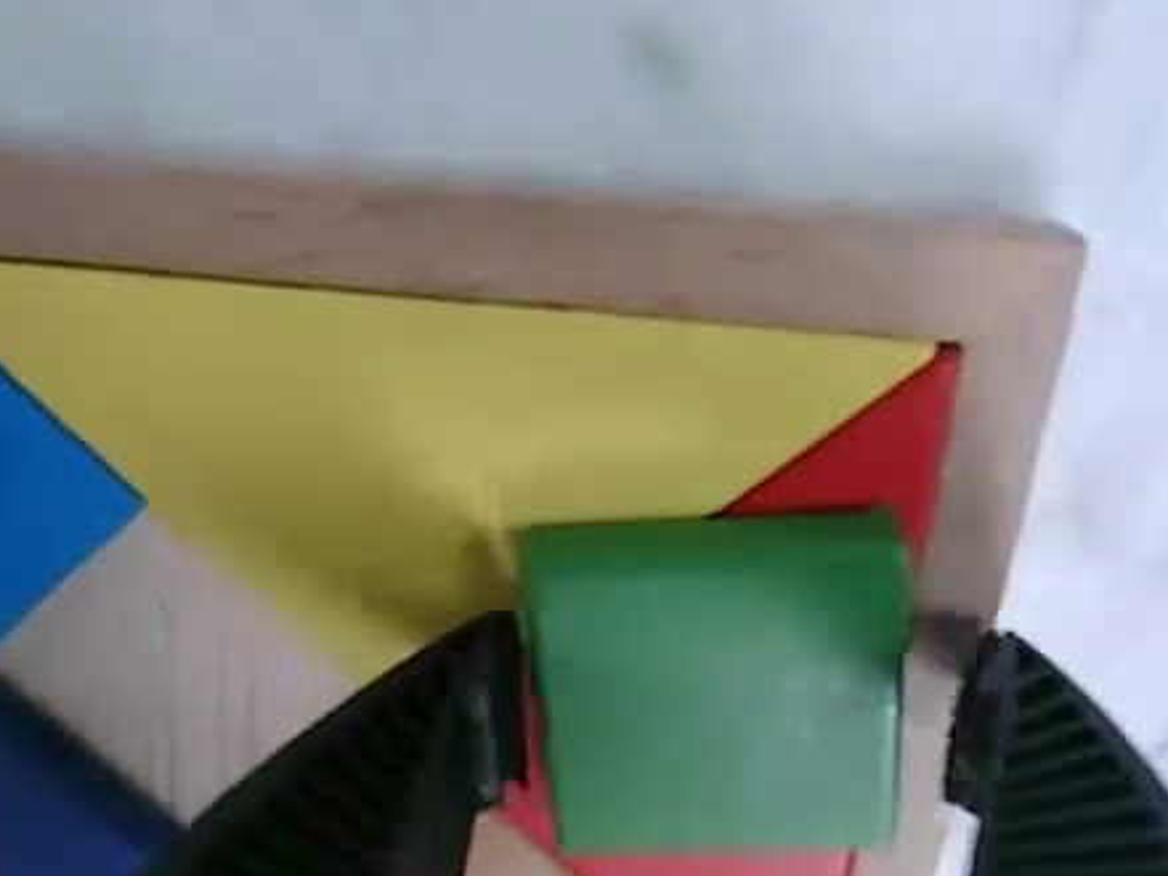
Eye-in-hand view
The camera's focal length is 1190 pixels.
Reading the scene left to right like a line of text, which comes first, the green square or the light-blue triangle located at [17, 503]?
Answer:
the light-blue triangle
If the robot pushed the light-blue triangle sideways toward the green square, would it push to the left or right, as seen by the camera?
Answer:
right
